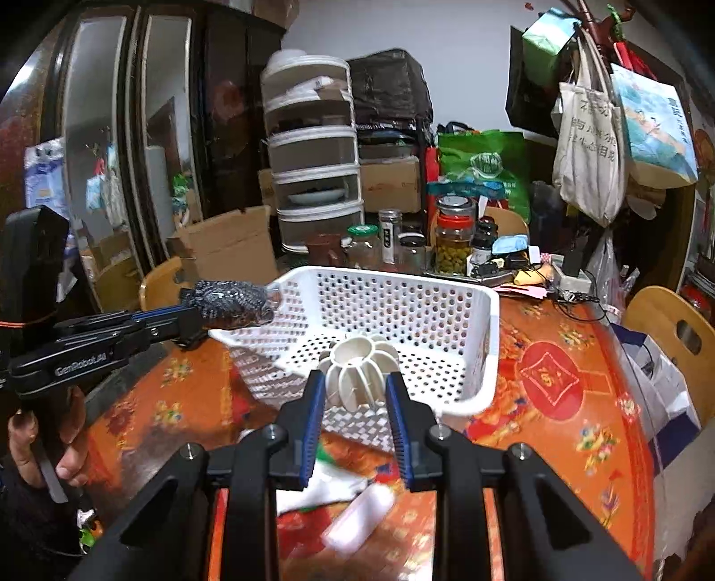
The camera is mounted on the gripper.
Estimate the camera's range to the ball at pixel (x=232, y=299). Estimated at 17 cm.
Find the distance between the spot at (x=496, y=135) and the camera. Estimated at 79 cm.
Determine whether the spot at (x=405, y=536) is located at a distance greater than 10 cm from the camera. Yes
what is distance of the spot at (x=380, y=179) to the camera It's 97 cm away.
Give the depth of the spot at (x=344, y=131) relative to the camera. Somewhere near 58 cm.
